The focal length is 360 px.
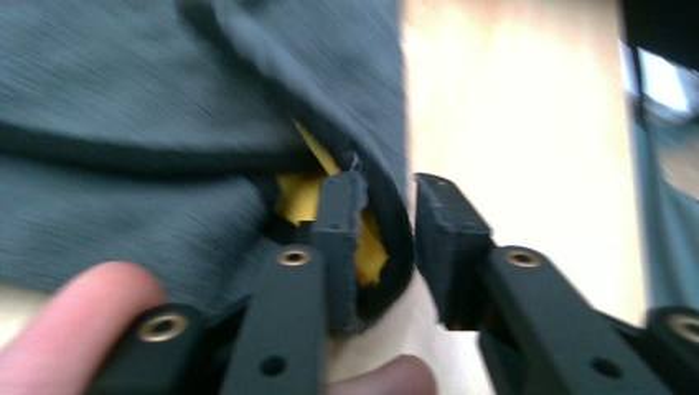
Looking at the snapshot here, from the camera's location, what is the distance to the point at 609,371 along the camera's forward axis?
0.160 feet

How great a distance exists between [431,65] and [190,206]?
0.476 feet

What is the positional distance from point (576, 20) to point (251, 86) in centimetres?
23.0

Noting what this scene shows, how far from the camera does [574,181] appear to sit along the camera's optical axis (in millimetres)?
169

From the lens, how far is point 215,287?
0.099 metres

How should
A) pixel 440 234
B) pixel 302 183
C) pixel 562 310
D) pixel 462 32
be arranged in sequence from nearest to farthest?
1. pixel 562 310
2. pixel 440 234
3. pixel 302 183
4. pixel 462 32

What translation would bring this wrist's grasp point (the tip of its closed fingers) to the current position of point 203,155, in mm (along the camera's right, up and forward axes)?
(-58, 21, 4)

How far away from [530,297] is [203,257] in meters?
0.081

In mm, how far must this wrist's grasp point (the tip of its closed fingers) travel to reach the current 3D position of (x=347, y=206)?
32

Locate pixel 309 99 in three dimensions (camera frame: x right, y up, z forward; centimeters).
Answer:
(-1.2, 2.9, 10.5)

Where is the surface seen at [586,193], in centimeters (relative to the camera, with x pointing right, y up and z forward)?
(11.1, 0.2, 16.7)

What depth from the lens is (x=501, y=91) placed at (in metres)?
0.192

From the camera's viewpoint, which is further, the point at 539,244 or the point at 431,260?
the point at 539,244

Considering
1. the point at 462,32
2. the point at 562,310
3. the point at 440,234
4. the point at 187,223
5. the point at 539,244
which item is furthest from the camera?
the point at 462,32

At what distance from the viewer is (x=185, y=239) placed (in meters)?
0.099

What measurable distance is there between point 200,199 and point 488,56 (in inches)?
7.00

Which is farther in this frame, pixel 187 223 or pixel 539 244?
pixel 539 244

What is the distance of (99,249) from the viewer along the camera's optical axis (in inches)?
3.81

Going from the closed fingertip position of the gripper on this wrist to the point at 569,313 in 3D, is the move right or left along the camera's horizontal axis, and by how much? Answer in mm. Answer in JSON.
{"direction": "right", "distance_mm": 25}

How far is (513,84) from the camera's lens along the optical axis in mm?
196

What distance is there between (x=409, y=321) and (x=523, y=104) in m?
0.138

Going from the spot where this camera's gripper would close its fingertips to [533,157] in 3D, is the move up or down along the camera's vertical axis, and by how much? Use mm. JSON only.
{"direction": "up", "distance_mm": 27}

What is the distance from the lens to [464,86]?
0.618 ft

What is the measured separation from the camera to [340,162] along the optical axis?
0.348ft

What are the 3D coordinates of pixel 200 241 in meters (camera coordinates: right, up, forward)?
(-0.042, -0.012, 0.099)

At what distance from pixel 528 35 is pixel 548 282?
0.210 m

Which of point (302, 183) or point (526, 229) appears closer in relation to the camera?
point (302, 183)
